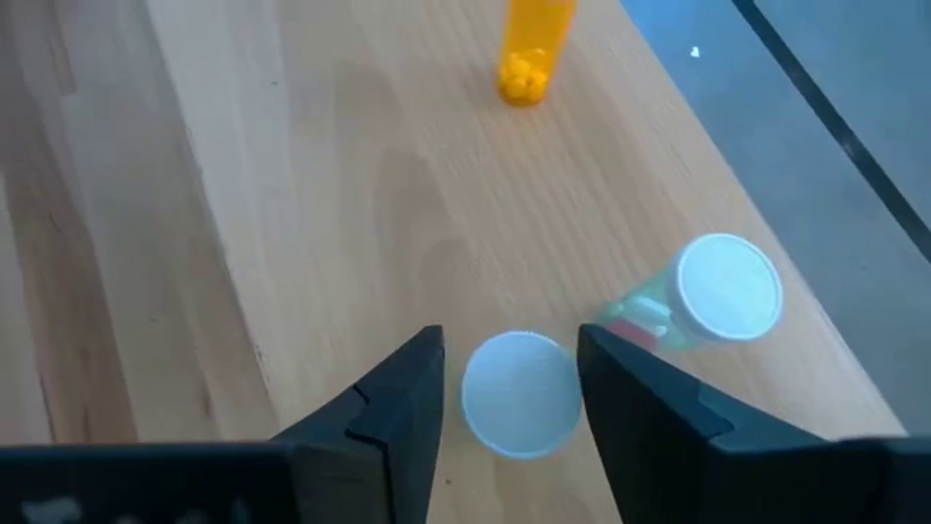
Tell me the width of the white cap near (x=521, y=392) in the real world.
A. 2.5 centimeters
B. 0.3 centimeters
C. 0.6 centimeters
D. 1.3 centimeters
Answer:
A
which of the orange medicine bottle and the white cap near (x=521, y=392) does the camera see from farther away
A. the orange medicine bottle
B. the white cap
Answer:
A
